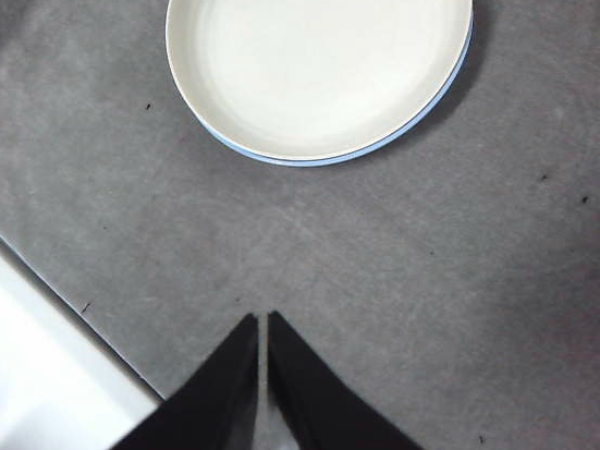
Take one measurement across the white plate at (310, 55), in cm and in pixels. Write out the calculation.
True size ≈ 19.5 cm
Edges: (169, 57), (462, 57)
Size in pixels = 462 − 169 = 293 px
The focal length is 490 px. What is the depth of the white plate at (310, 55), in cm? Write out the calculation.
Distance = focal length × true size ÷ size in pixels = 490 × 19.5 ÷ 293 = 32.6 cm
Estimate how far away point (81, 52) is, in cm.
41.6
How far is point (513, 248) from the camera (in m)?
0.29
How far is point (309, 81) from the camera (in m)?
0.34
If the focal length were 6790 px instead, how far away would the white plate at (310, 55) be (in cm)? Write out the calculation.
Distance = focal length × true size ÷ size in pixels = 6790 × 19.5 ÷ 293 = 451.9 cm
